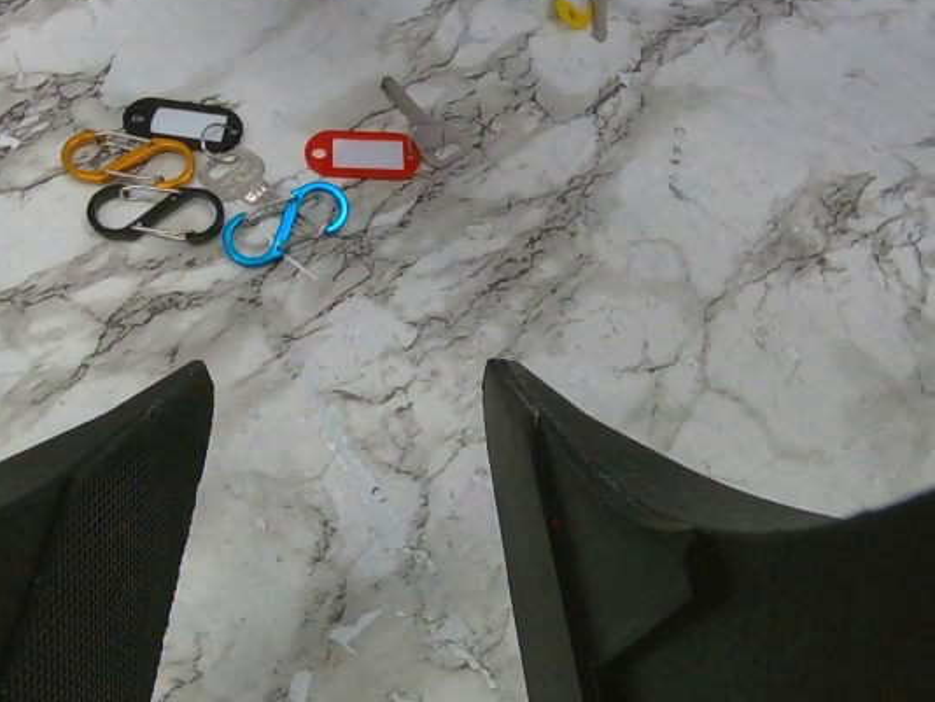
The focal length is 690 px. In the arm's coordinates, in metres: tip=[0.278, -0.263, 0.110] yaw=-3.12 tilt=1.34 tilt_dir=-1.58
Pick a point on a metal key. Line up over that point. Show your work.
Metal key: pixel (419, 125)
Where the gripper would land: (316, 472)
Error right in the picture ≈ 0.039 m
Error up in the picture ≈ 0.150 m
Picture right, in the arm's axes = (cos(yaw), sin(yaw)) = (cos(-3.12), sin(-3.12)) = (-1.000, -0.022)
Picture up, in the arm's axes = (-sin(yaw), cos(yaw)) = (0.022, -1.000)
Move = error right × picture right + error up × picture up = 0.039 × (-1.000, -0.022) + 0.150 × (0.022, -1.000) = (-0.036, -0.151) m
Target = tip + move = (0.278, -0.263) + (-0.036, -0.151) = (0.242, -0.414) m
Length of the move = √((-0.036)² + (-0.151)²) = 0.155 m
Already lined up (within 0.02 m)? 0.155 ≥ 0.02, so no
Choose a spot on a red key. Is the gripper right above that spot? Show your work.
Red key: pixel (363, 153)
Where the gripper would land: (316, 472)
Error right in the picture ≈ 0.015 m
Error up in the picture ≈ 0.132 m
Picture right, in the arm's axes = (cos(yaw), sin(yaw)) = (cos(-3.12), sin(-3.12)) = (-1.000, -0.022)
Picture up, in the arm's axes = (-sin(yaw), cos(yaw)) = (0.022, -1.000)
Move = error right × picture right + error up × picture up = 0.015 × (-1.000, -0.022) + 0.132 × (0.022, -1.000) = (-0.012, -0.132) m
Target = tip + move = (0.278, -0.263) + (-0.012, -0.132) = (0.266, -0.395) m
Length of the move = √((-0.012)² + (-0.132)²) = 0.133 m
Lined up (within 0.02 m)? 0.133 ≥ 0.02, so no
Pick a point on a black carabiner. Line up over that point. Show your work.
Black carabiner: pixel (153, 212)
Where the gripper would land: (316, 472)
Error right in the picture ≈ -0.066 m
Error up in the picture ≈ 0.093 m
Picture right, in the arm's axes = (cos(yaw), sin(yaw)) = (cos(-3.12), sin(-3.12)) = (-1.000, -0.022)
Picture up, in the arm's axes = (-sin(yaw), cos(yaw)) = (0.022, -1.000)
Move = error right × picture right + error up × picture up = -0.066 × (-1.000, -0.022) + 0.093 × (0.022, -1.000) = (0.068, -0.092) m
Target = tip + move = (0.278, -0.263) + (0.068, -0.092) = (0.346, -0.355) m
Length of the move = √(0.068² + (-0.092)²) = 0.114 m
Already lined up (within 0.02 m)? 0.114 ≥ 0.02, so no
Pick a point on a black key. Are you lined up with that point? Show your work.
Black key: pixel (186, 125)
Where the gripper would land: (316, 472)
Error right in the picture ≈ -0.059 m
Error up in the picture ≈ 0.137 m
Picture right, in the arm's axes = (cos(yaw), sin(yaw)) = (cos(-3.12), sin(-3.12)) = (-1.000, -0.022)
Picture up, in the arm's axes = (-sin(yaw), cos(yaw)) = (0.022, -1.000)
Move = error right × picture right + error up × picture up = -0.059 × (-1.000, -0.022) + 0.137 × (0.022, -1.000) = (0.062, -0.136) m
Target = tip + move = (0.278, -0.263) + (0.062, -0.136) = (0.340, -0.399) m
Length of the move = √(0.062² + (-0.136)²) = 0.149 m
Lined up (within 0.02 m)? 0.149 ≥ 0.02, so no
